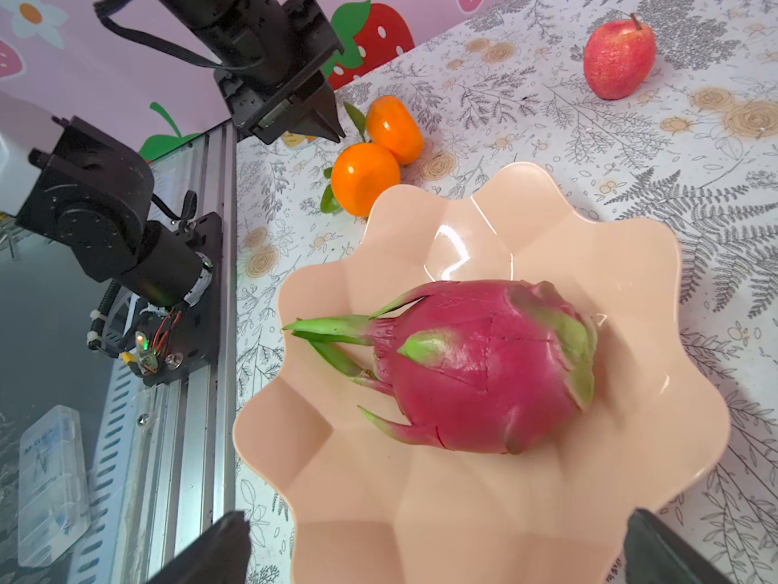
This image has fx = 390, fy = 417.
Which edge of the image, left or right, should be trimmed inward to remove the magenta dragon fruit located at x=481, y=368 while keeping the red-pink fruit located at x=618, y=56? left
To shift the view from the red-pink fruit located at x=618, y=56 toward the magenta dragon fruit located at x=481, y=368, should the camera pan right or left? left
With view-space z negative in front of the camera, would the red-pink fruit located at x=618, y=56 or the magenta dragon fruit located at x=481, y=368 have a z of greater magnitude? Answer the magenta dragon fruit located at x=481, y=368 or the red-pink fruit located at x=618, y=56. the red-pink fruit
